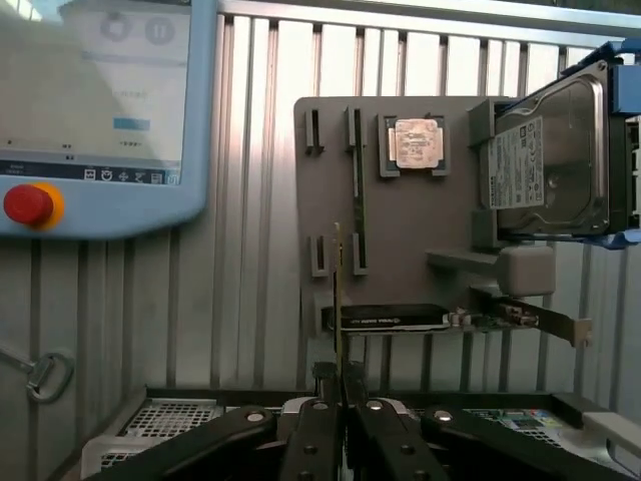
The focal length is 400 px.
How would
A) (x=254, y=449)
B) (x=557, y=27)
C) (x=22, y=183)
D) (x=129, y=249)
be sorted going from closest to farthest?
(x=254, y=449)
(x=22, y=183)
(x=129, y=249)
(x=557, y=27)

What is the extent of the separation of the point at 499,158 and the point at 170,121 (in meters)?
0.271

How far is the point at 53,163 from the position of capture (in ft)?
1.008

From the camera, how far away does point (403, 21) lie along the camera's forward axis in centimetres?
36.5

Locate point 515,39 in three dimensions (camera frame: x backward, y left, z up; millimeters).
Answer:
(-375, -188, 198)

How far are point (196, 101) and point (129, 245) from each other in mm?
139

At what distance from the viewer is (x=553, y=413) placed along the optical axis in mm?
361

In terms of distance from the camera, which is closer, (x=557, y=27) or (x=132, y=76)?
(x=132, y=76)

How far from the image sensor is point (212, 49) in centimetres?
32.1

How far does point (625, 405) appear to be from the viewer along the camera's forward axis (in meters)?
0.397

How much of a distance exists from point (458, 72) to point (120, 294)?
37.2 centimetres

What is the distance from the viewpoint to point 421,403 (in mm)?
361

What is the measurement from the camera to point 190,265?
35.4cm

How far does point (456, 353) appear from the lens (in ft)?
1.248

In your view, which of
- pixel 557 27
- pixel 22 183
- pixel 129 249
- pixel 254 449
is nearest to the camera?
pixel 254 449

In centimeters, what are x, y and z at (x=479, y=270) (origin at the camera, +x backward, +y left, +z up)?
(-26.8, -10.9, -1.7)

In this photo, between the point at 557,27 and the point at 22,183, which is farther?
the point at 557,27

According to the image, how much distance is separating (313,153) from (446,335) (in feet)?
0.697

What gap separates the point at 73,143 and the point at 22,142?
0.039m

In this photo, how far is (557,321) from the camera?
27.2 centimetres

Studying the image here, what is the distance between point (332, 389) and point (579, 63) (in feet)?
0.823

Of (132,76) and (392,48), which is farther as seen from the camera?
(392,48)

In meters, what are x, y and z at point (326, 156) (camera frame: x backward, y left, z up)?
(-0.354, -0.006, 0.079)
